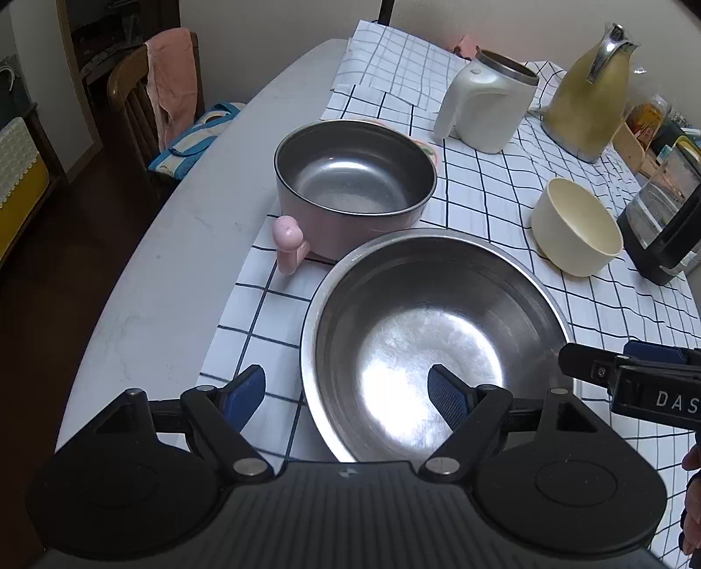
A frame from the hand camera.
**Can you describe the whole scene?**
A black gripper reaches over a pale table partly covered by a white cloth with a dark grid pattern, where a wide metal bowl sits in front of a pink pan with a metal interior. A white pitcher, a gold-colored jug, a cream cup and a clear container with a black handle stand further back and to the right. To the left of the table, a pink cloth hangs over a wooden chair on a dark floor.

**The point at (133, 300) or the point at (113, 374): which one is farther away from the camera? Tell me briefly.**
Farther: the point at (133, 300)

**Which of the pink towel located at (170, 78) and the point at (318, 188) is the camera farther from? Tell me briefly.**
The pink towel located at (170, 78) lies farther out.

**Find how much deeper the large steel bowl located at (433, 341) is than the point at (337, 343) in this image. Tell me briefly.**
Estimated 4.1 centimeters.

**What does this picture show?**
It shows a black two-jawed gripper over a table with a metal bowl, a pink pan and several jugs and cups on a white grid-patterned cloth.

